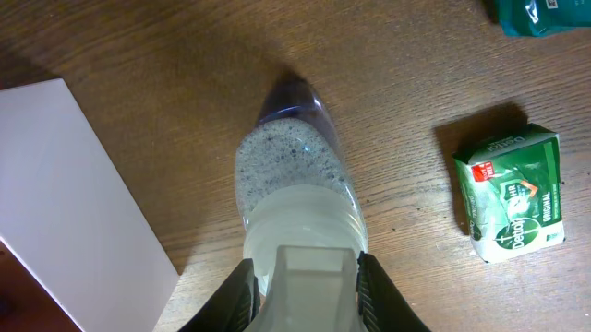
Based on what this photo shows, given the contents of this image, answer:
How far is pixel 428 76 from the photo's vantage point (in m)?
0.189

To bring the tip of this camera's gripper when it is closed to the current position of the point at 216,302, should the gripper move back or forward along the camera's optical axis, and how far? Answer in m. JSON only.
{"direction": "back", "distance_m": 0.029}

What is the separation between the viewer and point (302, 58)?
189mm

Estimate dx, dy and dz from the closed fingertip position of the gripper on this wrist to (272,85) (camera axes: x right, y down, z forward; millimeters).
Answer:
(-13, -87, 102)

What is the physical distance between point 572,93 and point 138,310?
0.331m

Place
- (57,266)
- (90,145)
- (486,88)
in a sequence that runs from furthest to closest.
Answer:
(90,145)
(486,88)
(57,266)

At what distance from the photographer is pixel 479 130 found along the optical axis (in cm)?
20.2

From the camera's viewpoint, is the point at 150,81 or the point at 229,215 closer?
the point at 150,81

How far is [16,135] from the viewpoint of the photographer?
0.164 meters

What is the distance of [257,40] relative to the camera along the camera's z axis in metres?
0.185

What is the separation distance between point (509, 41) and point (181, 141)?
0.222 meters

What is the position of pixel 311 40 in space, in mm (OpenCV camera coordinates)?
(12, -77, 183)

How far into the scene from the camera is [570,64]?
0.181 metres

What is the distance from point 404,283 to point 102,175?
0.262 m

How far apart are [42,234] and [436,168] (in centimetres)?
25.0

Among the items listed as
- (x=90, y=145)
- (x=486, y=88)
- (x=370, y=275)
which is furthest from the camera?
(x=90, y=145)

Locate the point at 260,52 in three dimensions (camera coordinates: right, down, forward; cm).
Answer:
(-2.0, -7.1, 18.8)

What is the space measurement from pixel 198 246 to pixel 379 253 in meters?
0.156

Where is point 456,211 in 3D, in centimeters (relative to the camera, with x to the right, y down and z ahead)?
(12.7, 3.6, 23.0)

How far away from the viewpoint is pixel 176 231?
255mm

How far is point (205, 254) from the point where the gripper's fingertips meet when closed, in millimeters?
191

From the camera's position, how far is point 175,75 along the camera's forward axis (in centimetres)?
19.8

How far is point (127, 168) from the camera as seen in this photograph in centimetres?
23.1

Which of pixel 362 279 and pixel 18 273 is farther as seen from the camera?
pixel 18 273

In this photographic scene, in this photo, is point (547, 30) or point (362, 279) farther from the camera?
point (547, 30)

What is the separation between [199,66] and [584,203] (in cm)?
29.4

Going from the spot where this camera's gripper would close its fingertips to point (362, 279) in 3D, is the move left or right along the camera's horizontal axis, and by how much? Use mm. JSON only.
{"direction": "right", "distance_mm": 19}
